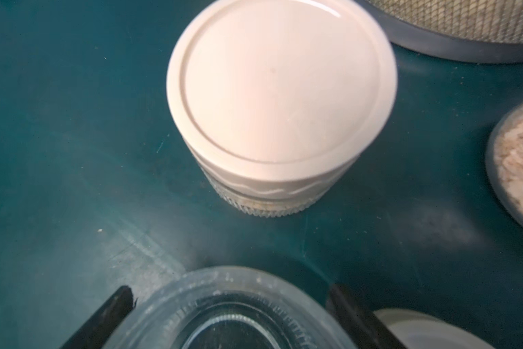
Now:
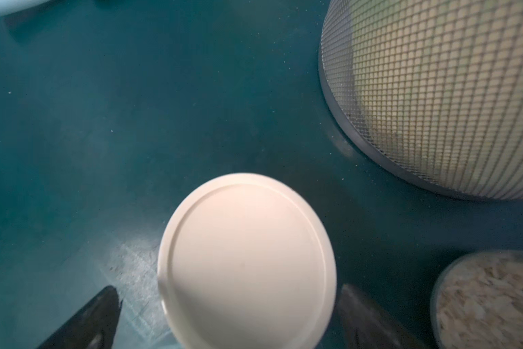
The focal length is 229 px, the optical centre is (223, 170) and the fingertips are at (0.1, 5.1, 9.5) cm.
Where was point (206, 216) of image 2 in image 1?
[221, 34]
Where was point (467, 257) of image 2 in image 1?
[522, 101]
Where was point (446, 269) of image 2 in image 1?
[498, 123]
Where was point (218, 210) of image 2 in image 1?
[235, 25]
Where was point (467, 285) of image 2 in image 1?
out of view
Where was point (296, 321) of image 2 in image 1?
[348, 122]
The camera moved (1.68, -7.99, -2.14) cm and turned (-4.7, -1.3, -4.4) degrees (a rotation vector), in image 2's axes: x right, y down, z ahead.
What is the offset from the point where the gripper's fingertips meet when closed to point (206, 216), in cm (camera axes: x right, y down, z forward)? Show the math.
Same point in image 1: (221, 34)
Lens distortion: small
Corrected for the turn = (221, 34) rotated by (4.7, 1.3, 4.4) degrees = (238, 8)
Parallax in y = 8 - 216 = -208 px
Pixels from centre = 8 - 170 = -162 px
Depth = (focal length * move down - pixels from centre * move ahead) / parallax = (229 * (-7.99) - (-162) * (-2.14)) / (-208) = (-1829.71 - 346.68) / (-208) = -2176.39 / (-208) = 10.5 cm
Right of the camera = (x - centre x) * depth / focal length = (206 - 223) * 10.5 / 229 = -0.8 cm
Down from the camera = (y - centre y) * depth / focal length = (216 - 170) * 10.5 / 229 = 2.1 cm
From the fingertips = (right, down, depth) - fingertips = (-0.8, 2.1, 10.5) - (0.1, 5.1, 9.5) = (-0.9, -3.0, 1.0) cm
Would the fingertips close on that exact spot? no
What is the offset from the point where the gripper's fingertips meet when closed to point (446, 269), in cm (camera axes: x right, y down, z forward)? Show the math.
Same point in image 1: (498, 123)
Lens distortion: small
Corrected for the turn = (498, 123) rotated by (4.7, 1.3, 4.4) degrees = (520, 124)
Parallax in y = 124 - 269 = -145 px
Pixels from centre = 124 - 170 = -46 px
Depth = (focal length * move down - pixels from centre * move ahead) / parallax = (229 * (-7.99) - (-46) * (-2.14)) / (-145) = (-1829.71 - 98.44) / (-145) = -1928.15 / (-145) = 13.3 cm
Right of the camera: about 13.0 cm
Down from the camera: about 5.4 cm
From the fingertips = (right, down, depth) - fingertips = (13.0, 5.4, 13.3) - (0.1, 5.1, 9.5) = (12.9, 0.3, 3.8) cm
Would the fingertips close on that exact spot? no
